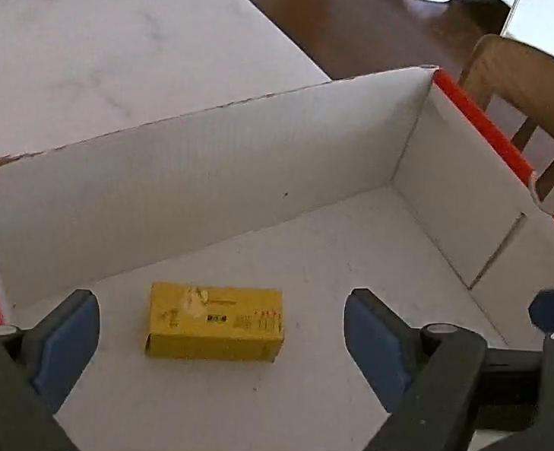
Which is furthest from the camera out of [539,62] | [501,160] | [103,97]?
[539,62]

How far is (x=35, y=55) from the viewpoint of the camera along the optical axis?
1.419ft

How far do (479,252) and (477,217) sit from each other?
2.2cm

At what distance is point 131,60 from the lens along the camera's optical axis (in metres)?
0.45

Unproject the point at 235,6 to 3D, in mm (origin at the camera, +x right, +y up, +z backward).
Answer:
(-38, 210, -520)

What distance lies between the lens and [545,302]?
19.8 centimetres

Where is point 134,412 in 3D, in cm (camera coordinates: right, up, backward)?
(-7.1, -9.7, -27.4)

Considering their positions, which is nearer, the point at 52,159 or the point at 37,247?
the point at 52,159

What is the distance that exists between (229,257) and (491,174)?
16.1cm

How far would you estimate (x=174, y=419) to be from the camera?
276 millimetres

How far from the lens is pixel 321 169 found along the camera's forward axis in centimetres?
34.5

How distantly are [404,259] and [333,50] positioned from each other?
1.56m

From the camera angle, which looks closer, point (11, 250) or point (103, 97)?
point (11, 250)

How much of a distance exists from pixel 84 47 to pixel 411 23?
1773 mm

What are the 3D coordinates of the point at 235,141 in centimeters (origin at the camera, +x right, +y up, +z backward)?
(-2.1, 4.4, -29.3)

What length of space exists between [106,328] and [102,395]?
40mm

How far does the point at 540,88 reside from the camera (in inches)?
20.80

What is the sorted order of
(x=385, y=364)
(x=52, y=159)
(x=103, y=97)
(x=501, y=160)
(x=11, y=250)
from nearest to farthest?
(x=385, y=364) → (x=52, y=159) → (x=11, y=250) → (x=501, y=160) → (x=103, y=97)

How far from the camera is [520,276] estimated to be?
30.4 centimetres

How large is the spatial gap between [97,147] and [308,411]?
171mm

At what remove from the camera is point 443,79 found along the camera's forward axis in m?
0.32

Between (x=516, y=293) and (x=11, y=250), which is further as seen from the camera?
(x=516, y=293)

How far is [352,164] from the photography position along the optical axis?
35.9cm
